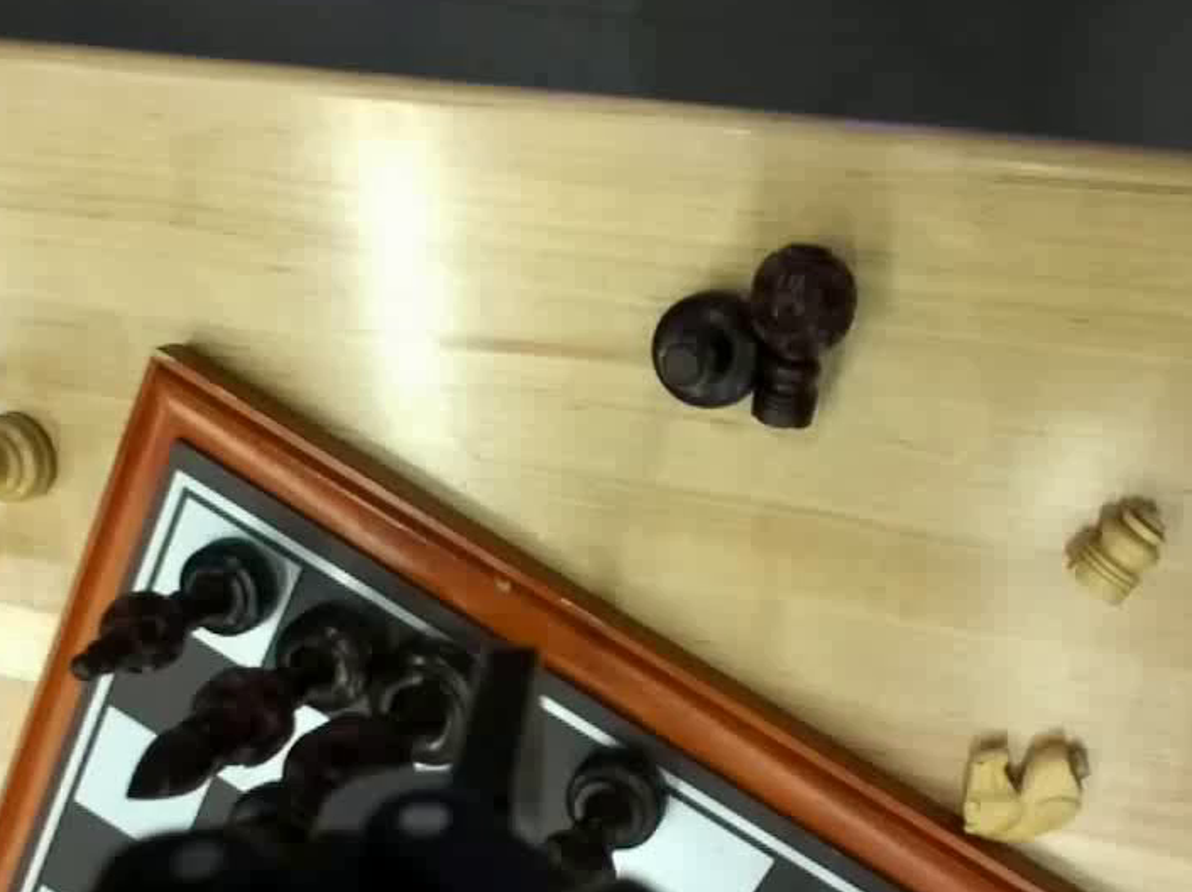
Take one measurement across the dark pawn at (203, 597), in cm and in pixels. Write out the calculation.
Physical span ≈ 5.8 cm
Opposite edges: (80, 652), (273, 567)
Span in the image = √((273 − 80)² + (652 − 567)²) = 211 px
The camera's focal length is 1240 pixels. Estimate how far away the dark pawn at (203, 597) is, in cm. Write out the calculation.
Distance = focal length × physical span / span in the image = 1240 × 5.8 / 211 = 34.1 cm
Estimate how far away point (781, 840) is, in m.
0.336
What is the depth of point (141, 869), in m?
0.103
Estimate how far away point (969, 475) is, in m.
0.315
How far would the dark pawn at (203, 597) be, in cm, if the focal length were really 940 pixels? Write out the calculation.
Distance = focal length × physical span / span in the image = 940 × 5.8 / 211 = 25.8 cm
